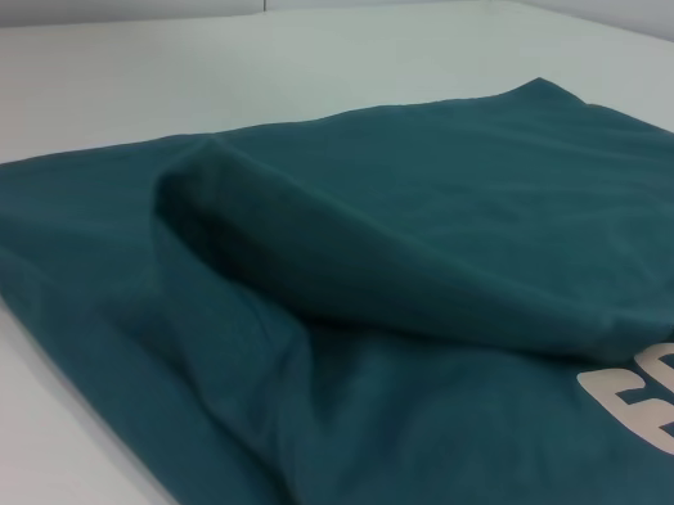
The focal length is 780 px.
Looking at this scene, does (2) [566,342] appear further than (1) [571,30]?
No

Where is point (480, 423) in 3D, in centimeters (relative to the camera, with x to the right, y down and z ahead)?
(5.1, 6.1, 28.4)

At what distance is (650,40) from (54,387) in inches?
34.41

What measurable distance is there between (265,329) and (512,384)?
0.099 metres

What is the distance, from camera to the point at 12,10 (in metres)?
0.807

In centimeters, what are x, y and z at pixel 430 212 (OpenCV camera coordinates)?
(5.3, -2.3, 45.0)

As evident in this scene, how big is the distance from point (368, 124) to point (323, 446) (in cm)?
36.5

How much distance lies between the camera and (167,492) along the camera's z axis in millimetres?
246

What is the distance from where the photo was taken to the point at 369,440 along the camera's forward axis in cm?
27.0

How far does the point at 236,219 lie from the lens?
30.3 centimetres

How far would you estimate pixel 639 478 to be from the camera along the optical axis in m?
0.265

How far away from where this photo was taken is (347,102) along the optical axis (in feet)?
2.116

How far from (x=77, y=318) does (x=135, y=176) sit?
0.513 ft

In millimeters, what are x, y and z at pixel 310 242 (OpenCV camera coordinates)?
(-10, -4, 302)

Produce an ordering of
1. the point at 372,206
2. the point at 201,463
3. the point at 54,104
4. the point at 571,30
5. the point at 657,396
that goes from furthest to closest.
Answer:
the point at 571,30
the point at 54,104
the point at 372,206
the point at 657,396
the point at 201,463

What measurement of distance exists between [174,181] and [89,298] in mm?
75

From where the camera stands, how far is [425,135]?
1.880ft

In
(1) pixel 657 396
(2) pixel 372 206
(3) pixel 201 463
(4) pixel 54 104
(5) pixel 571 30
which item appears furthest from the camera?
(5) pixel 571 30

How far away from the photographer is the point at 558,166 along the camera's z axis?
53.5 centimetres

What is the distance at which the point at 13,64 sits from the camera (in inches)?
26.68

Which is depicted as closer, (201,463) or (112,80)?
(201,463)

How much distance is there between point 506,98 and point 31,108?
1.260ft

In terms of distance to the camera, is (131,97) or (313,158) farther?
(131,97)
